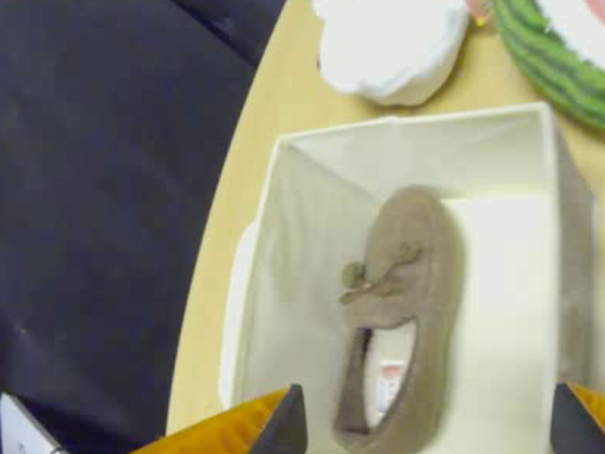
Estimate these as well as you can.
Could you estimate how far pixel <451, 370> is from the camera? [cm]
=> Approx. 38.6 centimetres.
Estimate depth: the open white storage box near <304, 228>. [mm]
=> Approx. 374 millimetres.
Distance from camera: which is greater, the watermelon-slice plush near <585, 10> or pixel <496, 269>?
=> Pixel <496, 269>.
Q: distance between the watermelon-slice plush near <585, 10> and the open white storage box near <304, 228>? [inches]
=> Approx. 10.9 inches.
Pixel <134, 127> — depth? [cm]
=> Approx. 91.9 centimetres.
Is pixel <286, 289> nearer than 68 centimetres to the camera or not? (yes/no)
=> Yes.
